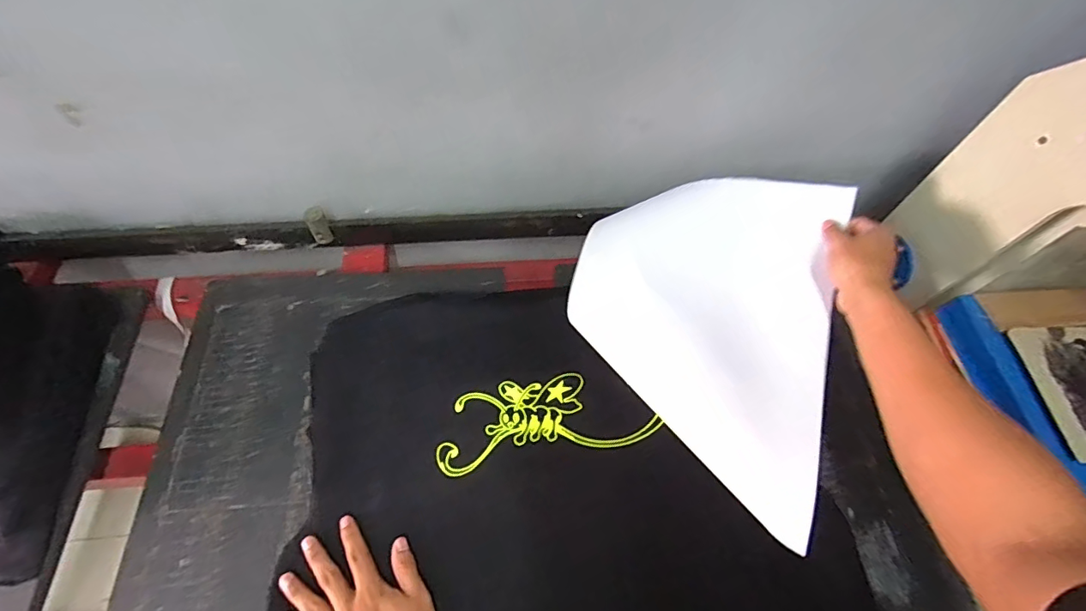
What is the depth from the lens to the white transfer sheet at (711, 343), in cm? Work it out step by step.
Opposite edges: (798, 182), (798, 554)
True size across the view ≈ 43.8 cm
Size in the image = 554 - 182 = 372 px
Focal length ≈ 490 px
Depth = focal length × true size / size in the image = 490 × 43.8 / 372 = 57.7 cm
